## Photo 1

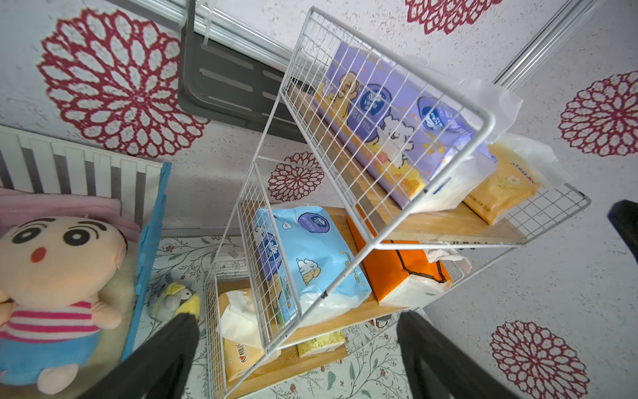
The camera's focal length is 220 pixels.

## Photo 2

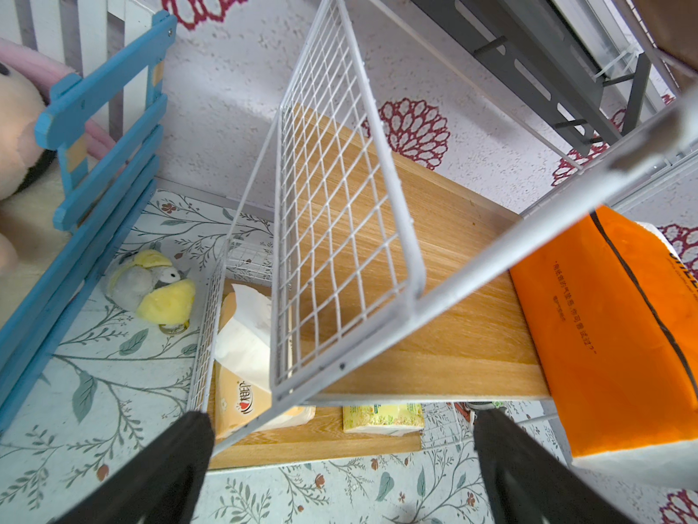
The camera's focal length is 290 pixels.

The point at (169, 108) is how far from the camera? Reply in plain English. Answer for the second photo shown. I'd say 36.8 centimetres.
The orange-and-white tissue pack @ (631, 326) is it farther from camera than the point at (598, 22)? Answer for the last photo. no
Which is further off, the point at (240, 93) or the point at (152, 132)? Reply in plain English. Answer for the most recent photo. The point at (240, 93) is the more distant one.
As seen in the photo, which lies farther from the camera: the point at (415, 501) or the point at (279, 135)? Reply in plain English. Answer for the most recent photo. That would be the point at (415, 501).
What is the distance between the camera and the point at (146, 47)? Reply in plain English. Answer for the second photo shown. Roughly 22.2 centimetres from the viewpoint.
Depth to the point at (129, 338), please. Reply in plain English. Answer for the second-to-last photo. Depth: 29.1 centimetres.
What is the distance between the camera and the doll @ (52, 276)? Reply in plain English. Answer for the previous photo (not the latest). The camera is 23.8 centimetres from the doll @ (52, 276).
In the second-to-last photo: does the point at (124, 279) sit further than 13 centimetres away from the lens yes
